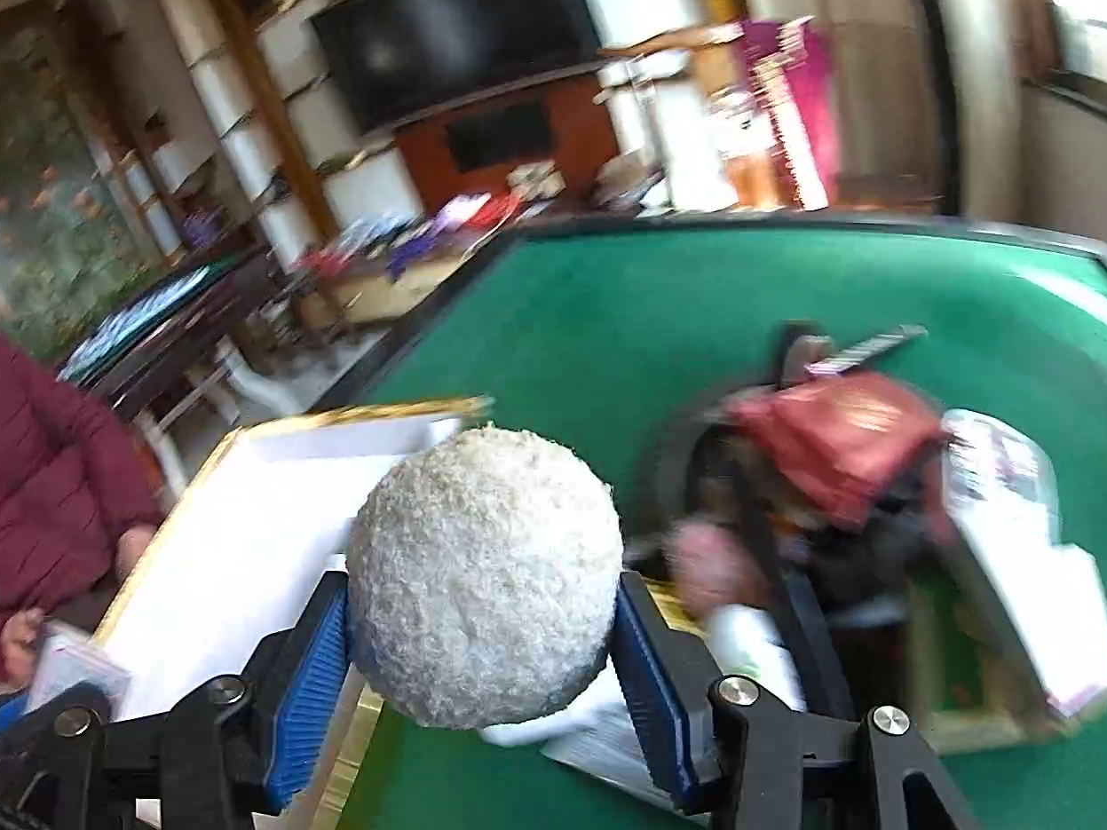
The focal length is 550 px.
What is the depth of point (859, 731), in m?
0.06
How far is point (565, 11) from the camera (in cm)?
145.4
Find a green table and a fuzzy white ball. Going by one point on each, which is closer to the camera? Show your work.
Green table: at (773, 293), depth ≈ 41.5 cm
Fuzzy white ball: at (483, 578), depth ≈ 9.9 cm
Comparison: 9.9 < 41.5
Answer: fuzzy white ball
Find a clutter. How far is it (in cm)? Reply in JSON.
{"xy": [859, 501], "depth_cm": 19.1}
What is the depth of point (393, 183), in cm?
238.0
